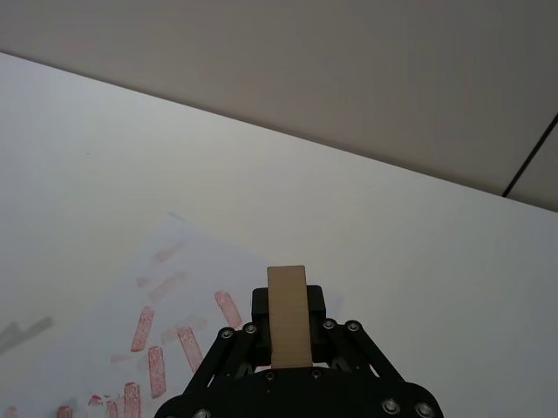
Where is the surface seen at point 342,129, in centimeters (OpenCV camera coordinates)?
(7.9, -10.3, 44.0)

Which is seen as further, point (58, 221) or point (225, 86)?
point (225, 86)

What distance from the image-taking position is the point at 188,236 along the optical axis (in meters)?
0.36

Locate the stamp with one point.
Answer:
(289,316)

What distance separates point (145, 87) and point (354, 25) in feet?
1.16

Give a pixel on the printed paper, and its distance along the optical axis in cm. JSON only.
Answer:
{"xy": [173, 297], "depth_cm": 32.2}

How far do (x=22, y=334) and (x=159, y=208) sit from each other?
17.0 centimetres

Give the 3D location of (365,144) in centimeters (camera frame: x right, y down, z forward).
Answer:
(10.9, -8.3, 43.8)

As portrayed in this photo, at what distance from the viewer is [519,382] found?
273 millimetres

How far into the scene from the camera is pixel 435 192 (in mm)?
388

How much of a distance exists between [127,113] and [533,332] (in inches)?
21.34

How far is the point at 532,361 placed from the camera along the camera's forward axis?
0.28 metres

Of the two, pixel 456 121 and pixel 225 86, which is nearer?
pixel 456 121

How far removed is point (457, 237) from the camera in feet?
1.15

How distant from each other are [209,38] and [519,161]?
1.294ft

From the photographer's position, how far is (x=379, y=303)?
31.3cm

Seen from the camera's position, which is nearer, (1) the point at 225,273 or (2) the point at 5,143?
(1) the point at 225,273

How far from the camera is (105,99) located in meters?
0.52

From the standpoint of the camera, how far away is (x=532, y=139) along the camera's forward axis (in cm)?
34.6
